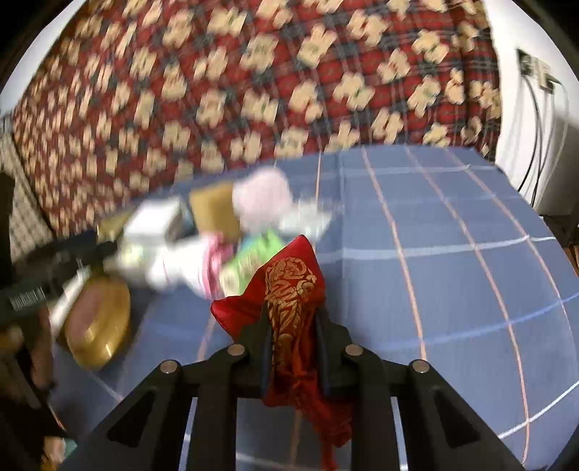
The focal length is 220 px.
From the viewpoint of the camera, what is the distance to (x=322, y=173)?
0.35 metres

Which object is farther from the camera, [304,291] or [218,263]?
[218,263]

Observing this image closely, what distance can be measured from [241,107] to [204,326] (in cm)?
39.2

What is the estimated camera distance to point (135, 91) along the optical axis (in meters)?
0.30

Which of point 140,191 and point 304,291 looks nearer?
point 304,291

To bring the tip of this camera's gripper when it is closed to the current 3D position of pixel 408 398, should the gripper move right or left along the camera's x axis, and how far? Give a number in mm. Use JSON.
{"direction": "right", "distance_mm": 39}

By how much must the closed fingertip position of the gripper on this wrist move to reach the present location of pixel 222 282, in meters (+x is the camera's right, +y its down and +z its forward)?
(-0.062, -0.008, 0.059)

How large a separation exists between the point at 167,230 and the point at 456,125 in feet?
1.78

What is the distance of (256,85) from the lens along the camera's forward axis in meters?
0.33

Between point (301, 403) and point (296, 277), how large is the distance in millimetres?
63

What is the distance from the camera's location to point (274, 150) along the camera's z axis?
43.6 centimetres

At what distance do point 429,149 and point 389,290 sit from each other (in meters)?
0.35

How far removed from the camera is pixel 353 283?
188 millimetres

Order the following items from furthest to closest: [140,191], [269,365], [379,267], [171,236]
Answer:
[140,191]
[171,236]
[379,267]
[269,365]

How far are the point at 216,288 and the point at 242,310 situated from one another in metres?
0.09

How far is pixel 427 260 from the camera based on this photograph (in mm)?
183

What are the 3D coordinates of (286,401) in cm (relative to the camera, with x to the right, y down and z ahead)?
(-0.3, 7.4, 8.9)

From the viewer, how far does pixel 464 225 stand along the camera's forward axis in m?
0.20

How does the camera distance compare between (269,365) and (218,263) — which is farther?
(218,263)

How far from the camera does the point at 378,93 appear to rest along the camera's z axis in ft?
1.03

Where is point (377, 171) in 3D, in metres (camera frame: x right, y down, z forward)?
(0.136, -0.125, 0.322)

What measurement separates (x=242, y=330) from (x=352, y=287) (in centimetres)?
11.9

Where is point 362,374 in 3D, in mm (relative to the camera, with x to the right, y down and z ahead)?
(23, 42, 63)

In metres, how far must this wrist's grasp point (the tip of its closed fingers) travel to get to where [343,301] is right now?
0.06

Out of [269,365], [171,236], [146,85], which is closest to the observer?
[269,365]

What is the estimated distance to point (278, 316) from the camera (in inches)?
3.83

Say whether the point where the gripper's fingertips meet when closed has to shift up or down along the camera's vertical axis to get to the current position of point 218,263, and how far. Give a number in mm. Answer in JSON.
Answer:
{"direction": "up", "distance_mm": 23}
